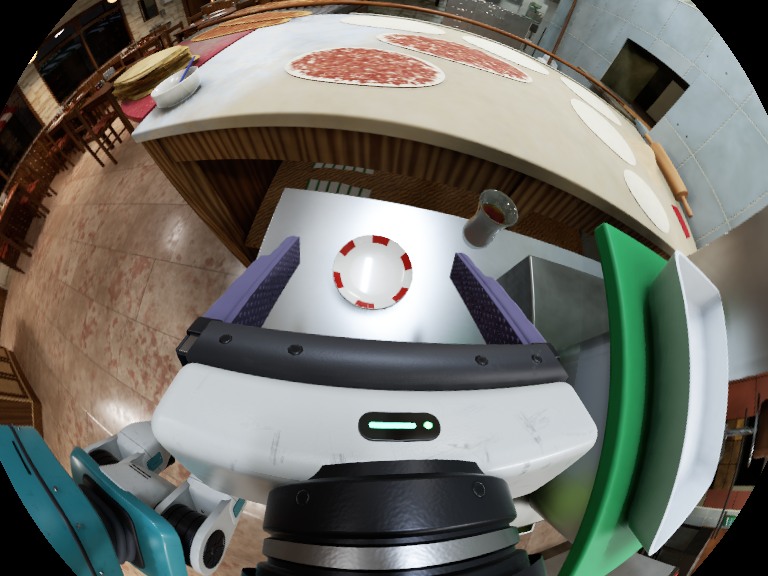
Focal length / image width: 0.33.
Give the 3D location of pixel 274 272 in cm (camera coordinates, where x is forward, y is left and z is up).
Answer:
(14.4, 6.6, 0.9)

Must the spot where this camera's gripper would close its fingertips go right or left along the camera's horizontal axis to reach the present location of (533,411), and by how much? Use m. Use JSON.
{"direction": "right", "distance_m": 0.047}

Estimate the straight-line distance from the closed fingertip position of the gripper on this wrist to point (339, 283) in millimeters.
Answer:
119

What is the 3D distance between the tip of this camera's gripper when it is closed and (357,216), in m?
0.175

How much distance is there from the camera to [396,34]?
0.503 meters

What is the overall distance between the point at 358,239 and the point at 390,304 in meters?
0.098

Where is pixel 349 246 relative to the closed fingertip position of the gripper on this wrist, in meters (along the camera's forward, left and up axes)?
(0.123, 0.040, 0.029)

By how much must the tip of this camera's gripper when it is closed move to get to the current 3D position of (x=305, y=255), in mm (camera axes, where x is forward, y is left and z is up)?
(126, 101, 19)

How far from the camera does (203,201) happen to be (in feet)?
2.026

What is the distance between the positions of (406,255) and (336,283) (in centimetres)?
9.8

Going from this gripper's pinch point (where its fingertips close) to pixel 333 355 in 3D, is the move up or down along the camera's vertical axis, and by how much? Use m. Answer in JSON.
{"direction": "down", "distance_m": 0.045}

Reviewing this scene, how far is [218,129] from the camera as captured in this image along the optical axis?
36.4 cm

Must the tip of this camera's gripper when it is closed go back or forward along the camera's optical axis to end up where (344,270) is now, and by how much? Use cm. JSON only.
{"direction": "forward", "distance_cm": 11.8}

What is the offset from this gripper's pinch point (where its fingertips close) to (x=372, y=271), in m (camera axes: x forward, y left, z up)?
(0.125, 0.010, -0.004)

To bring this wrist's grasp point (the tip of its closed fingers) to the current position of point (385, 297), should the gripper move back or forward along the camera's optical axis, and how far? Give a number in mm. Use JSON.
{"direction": "forward", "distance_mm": 112}

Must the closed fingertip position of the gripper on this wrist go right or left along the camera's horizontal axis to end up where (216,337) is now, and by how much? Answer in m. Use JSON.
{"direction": "left", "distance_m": 0.048}

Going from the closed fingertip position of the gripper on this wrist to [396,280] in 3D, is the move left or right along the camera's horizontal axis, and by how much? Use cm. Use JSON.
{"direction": "right", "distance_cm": 2.2}

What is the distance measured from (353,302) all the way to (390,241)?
9.7cm

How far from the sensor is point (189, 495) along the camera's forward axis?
295 millimetres

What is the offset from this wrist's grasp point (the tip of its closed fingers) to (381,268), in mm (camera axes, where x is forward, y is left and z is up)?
(127, -2, 0)
